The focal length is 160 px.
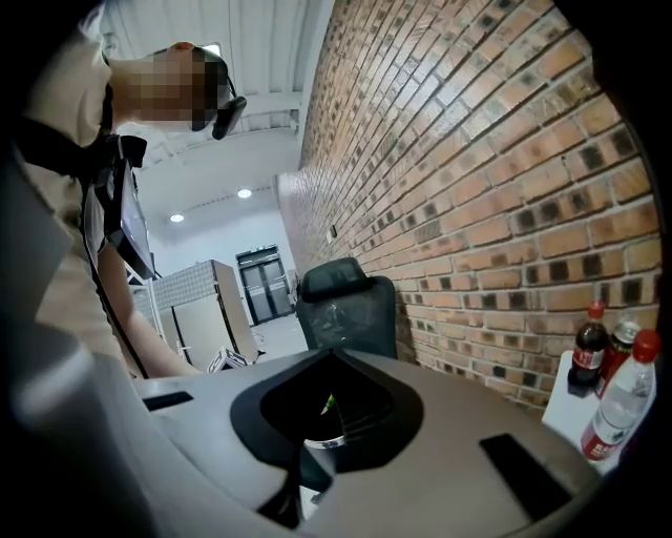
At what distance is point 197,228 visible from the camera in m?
4.981

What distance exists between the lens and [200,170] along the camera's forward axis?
4.253 feet

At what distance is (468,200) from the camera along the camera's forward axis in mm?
314

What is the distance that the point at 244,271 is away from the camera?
5618 mm

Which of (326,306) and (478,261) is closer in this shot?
(478,261)

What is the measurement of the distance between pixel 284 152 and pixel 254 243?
15.907 ft

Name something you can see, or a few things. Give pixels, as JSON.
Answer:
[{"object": "table bottles", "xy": [614, 405]}]

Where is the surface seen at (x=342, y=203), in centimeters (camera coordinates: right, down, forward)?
(6.1, -41.3, 97.6)

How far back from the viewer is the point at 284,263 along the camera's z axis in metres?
5.903

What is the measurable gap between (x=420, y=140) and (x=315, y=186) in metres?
1.145

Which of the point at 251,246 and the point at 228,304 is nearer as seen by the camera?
the point at 228,304

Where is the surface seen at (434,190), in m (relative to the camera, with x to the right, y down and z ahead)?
(0.302, -0.230, 0.400)

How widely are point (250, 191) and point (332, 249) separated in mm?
5960

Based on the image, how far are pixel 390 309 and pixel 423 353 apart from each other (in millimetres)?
276

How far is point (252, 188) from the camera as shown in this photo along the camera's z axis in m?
5.539

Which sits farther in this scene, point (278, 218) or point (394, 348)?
point (278, 218)

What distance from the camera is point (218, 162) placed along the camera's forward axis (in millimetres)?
1336

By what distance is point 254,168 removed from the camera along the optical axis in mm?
1545
